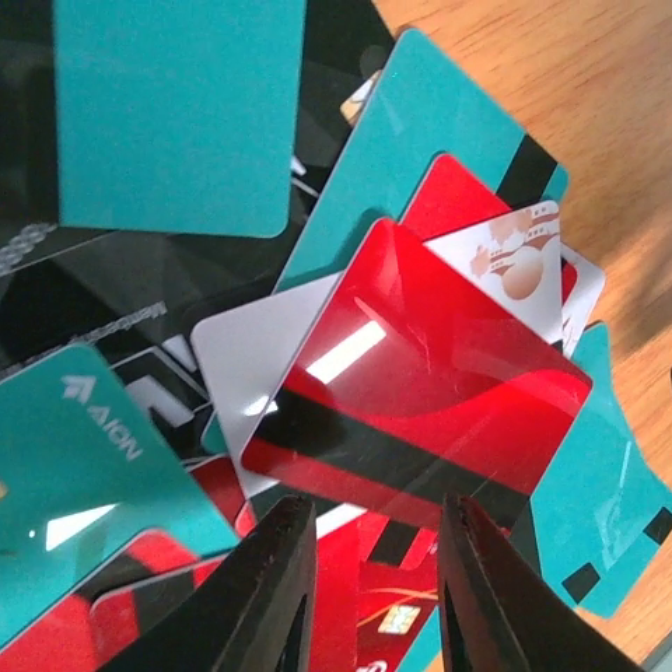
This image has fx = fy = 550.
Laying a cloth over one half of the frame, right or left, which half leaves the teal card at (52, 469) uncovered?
right
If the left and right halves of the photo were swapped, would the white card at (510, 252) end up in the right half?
no
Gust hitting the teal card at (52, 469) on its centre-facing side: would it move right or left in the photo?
left
